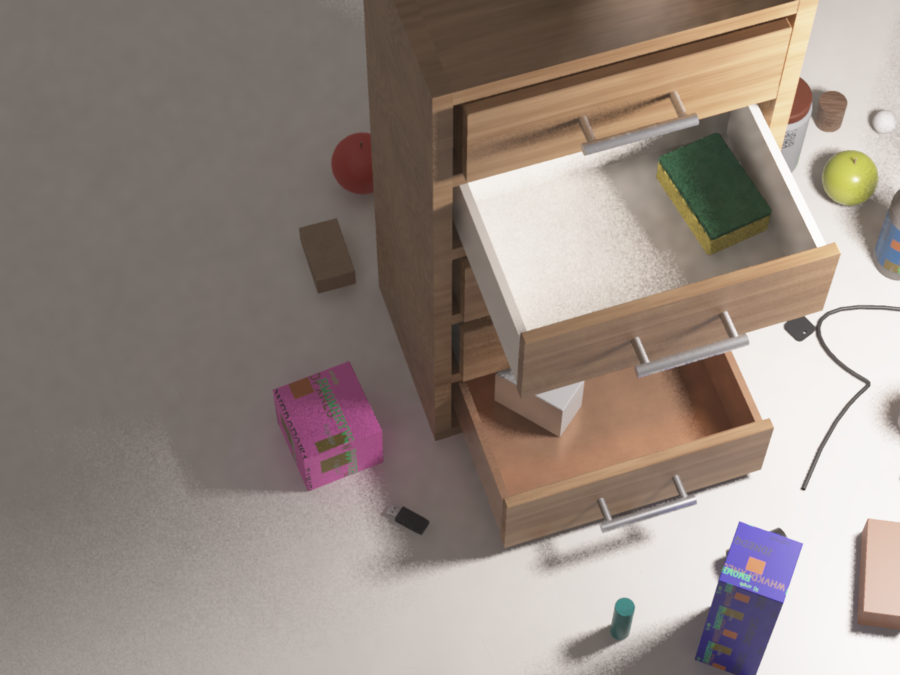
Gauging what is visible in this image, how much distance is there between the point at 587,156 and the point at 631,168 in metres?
0.050

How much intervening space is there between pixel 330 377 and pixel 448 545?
21.6 cm

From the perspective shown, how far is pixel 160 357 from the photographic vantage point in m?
2.284

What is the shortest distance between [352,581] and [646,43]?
714 millimetres

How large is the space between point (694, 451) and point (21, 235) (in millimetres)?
814

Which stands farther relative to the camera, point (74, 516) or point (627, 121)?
point (74, 516)

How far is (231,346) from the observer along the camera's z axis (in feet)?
7.516

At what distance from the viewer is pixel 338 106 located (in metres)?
2.448

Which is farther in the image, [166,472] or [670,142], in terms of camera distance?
[166,472]

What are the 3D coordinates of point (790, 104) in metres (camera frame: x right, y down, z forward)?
(0.308, -0.210, 1.875)

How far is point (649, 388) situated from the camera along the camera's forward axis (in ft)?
7.361

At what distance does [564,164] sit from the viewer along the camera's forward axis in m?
1.918

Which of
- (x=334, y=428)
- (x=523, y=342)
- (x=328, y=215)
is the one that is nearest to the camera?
(x=523, y=342)

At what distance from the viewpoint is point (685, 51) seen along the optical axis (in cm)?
173.4

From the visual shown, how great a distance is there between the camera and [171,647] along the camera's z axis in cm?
212.1

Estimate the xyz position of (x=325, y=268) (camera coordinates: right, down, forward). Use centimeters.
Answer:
(-13.9, -7.6, 230.8)

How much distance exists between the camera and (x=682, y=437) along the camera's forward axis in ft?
7.267
